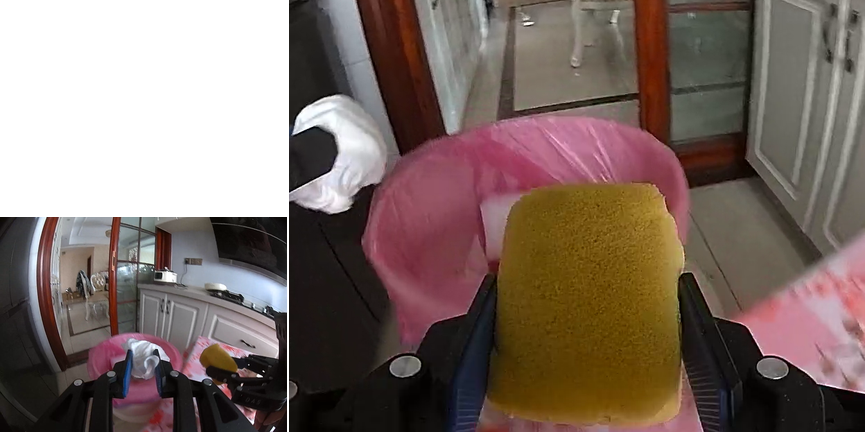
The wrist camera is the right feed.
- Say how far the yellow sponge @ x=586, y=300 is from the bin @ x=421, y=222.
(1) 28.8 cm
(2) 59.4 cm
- 1
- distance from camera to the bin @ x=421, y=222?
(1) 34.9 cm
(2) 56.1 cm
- 1
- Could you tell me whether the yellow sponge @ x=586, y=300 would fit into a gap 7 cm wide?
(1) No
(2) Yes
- 2
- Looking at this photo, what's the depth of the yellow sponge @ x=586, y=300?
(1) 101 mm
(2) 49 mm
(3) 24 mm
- 1
